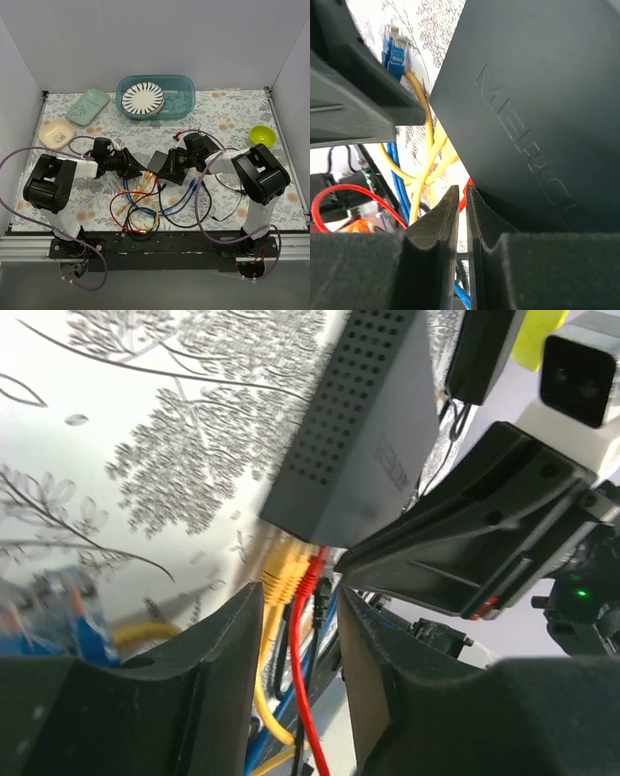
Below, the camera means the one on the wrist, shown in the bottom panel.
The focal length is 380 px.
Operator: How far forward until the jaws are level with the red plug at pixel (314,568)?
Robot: Approx. 3.2 centimetres.
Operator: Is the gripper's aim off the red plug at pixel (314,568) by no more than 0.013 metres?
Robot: Nope.
